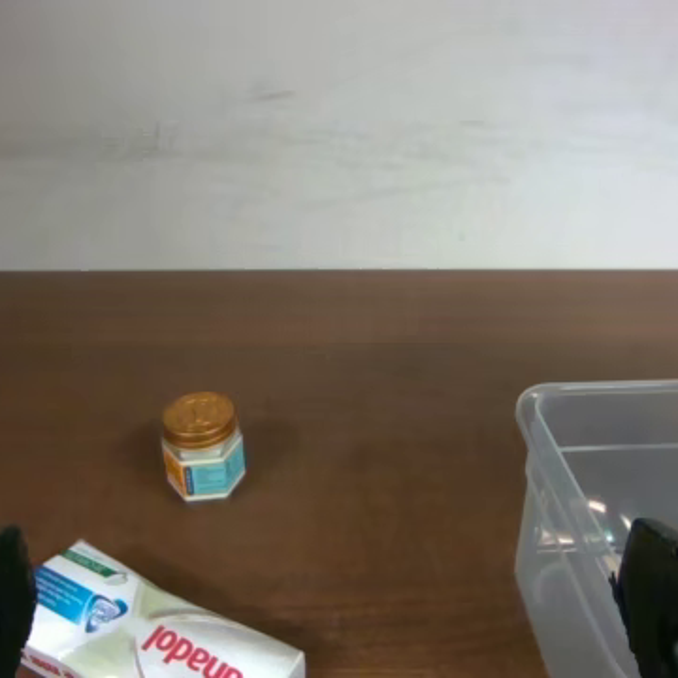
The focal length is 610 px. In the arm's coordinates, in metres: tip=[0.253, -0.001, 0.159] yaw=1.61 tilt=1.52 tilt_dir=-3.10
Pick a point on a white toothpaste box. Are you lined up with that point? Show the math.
White toothpaste box: at (117, 629)
Where the gripper would land if lowered straight down: below the picture
Offset right in the picture ≈ -0.083 m
Offset up in the picture ≈ 0.086 m
Picture right, in the arm's axes = (cos(yaw), sin(yaw)) = (cos(1.61), sin(1.61)) = (-0.039, 0.999)
Picture up, in the arm's axes = (-sin(yaw), cos(yaw)) = (-0.999, -0.039)
Move = offset right × picture right + offset up × picture up = -0.083 × (-0.039, 0.999) + 0.086 × (-0.999, -0.039) = (-0.083, -0.086) m
New position = tip + move = (0.253, -0.001) + (-0.083, -0.086) = (0.170, -0.087) m
Length of the move = √((-0.083)² + (-0.086)²) = 0.120 m
Lined up (within 0.02 m)? 0.120 ≥ 0.02, so no
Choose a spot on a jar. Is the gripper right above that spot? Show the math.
Jar: at (202, 434)
Where the gripper would land if lowered straight down: below the picture
Offset right in the picture ≈ -0.068 m
Offset up in the picture ≈ 0.192 m
Picture right, in the arm's axes = (cos(yaw), sin(yaw)) = (cos(1.61), sin(1.61)) = (-0.039, 0.999)
Picture up, in the arm's axes = (-sin(yaw), cos(yaw)) = (-0.999, -0.039)
Move = offset right × picture right + offset up × picture up = -0.068 × (-0.039, 0.999) + 0.192 × (-0.999, -0.039) = (-0.189, -0.075) m
New position = tip + move = (0.253, -0.001) + (-0.189, -0.075) = (0.064, -0.076) m
Length of the move = √((-0.189)² + (-0.075)²) = 0.203 m
Lined up (within 0.02 m)? 0.203 ≥ 0.02, so no
